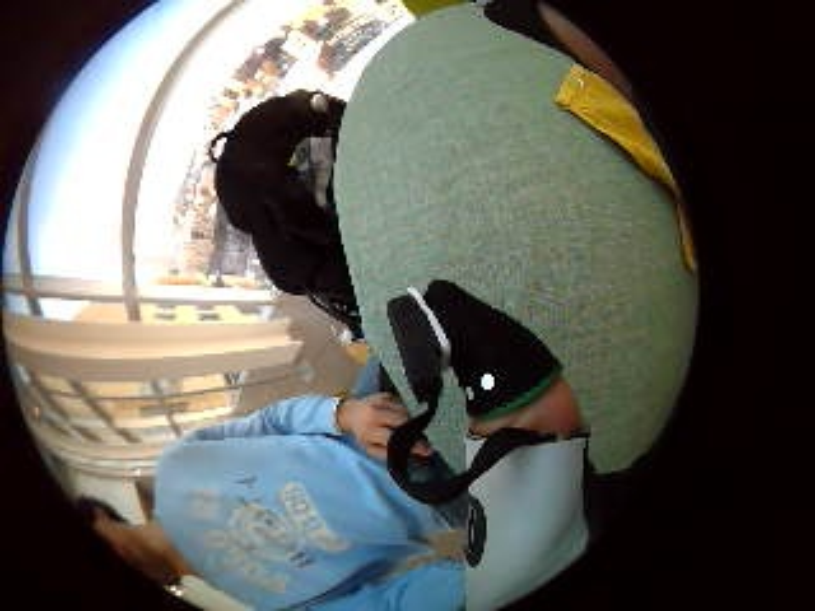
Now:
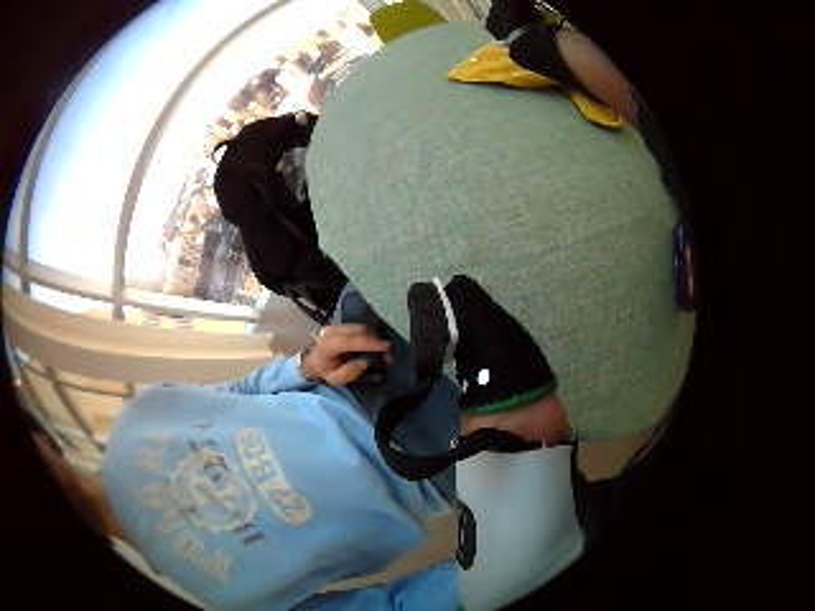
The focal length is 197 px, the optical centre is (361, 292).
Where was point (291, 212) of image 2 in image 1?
[310, 216]
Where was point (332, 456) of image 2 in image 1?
[370, 506]
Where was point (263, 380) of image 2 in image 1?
[296, 422]
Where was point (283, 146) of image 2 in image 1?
[298, 135]
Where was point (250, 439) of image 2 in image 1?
[294, 496]
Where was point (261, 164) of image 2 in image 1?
[269, 162]
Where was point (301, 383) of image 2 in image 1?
[335, 432]
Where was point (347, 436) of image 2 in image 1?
[382, 488]
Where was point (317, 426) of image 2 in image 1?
[355, 478]
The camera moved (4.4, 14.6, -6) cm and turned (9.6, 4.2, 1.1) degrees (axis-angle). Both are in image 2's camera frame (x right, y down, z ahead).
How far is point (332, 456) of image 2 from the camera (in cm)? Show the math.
In image 1: (370, 506)
Lens distortion: too large to triangulate
Depth: about 19.9 cm
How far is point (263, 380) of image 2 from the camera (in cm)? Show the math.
In image 1: (296, 422)
Lens distortion: too large to triangulate
Depth: about 37.2 cm
